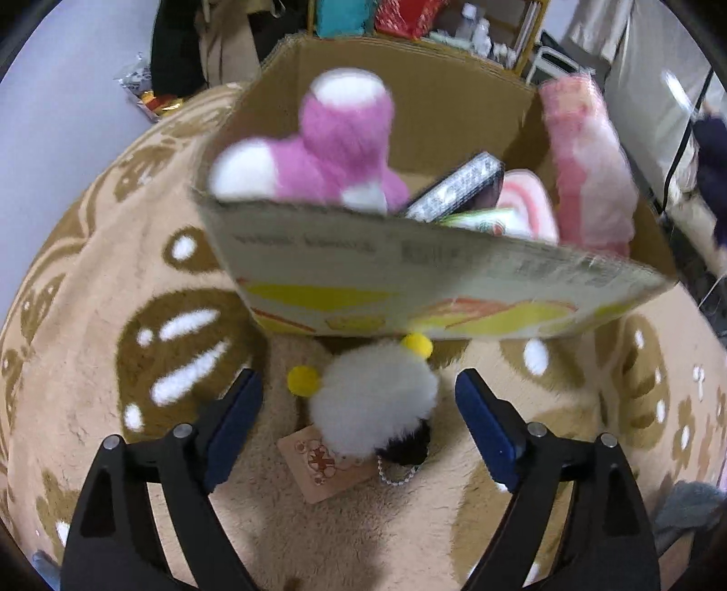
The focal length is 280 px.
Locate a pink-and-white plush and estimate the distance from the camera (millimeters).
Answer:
(336, 145), 74 millimeters

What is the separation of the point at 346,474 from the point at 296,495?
3.0cm

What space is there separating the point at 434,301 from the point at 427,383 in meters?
0.066

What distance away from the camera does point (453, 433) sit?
0.143m

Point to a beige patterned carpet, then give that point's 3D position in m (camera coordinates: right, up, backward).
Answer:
(136,318), at (-0.146, -0.014, -0.140)

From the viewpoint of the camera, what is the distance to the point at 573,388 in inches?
6.36

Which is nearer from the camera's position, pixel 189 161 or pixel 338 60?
pixel 338 60

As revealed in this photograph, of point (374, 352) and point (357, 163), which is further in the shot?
point (374, 352)

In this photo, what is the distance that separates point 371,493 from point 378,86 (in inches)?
7.01

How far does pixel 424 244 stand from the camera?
2.63 inches

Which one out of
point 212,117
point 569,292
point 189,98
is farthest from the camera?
point 189,98

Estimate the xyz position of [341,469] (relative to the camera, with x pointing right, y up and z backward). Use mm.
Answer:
(-10, -92, -129)

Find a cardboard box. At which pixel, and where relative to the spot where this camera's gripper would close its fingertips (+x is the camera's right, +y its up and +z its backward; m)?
(409, 291), offset (0.017, 0.037, 0.036)

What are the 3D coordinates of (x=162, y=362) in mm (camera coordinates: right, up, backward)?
(-118, -39, -134)

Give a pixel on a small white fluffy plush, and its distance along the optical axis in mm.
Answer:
(374, 400), 141 mm

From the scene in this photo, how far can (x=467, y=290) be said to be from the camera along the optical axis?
0.306ft

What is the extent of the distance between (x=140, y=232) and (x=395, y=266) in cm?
20.3

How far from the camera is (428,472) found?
0.132 metres

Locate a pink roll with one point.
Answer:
[586, 167]

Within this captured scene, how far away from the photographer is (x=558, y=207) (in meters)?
0.137

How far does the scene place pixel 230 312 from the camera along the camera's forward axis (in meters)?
0.153

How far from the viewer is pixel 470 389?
9.7 cm
